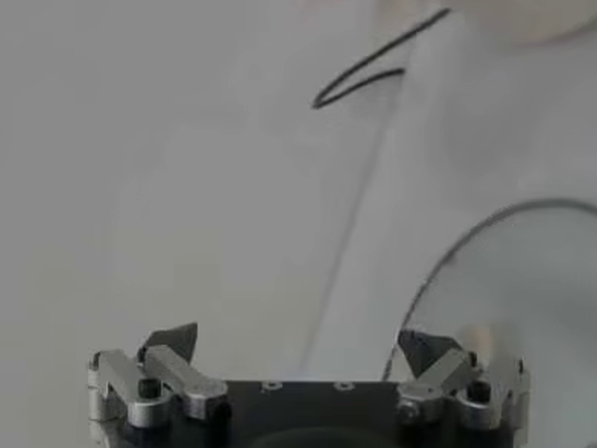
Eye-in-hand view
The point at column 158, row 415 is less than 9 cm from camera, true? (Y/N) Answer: N.
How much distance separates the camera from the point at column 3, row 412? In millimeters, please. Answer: Roughly 616 mm.
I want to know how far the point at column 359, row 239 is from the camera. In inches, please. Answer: Roughly 24.9 in.
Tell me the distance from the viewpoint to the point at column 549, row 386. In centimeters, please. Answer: Roughly 27.9 cm.
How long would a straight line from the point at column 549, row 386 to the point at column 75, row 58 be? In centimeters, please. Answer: Roughly 59.2 cm.
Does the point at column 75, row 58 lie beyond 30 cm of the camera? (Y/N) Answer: Y.
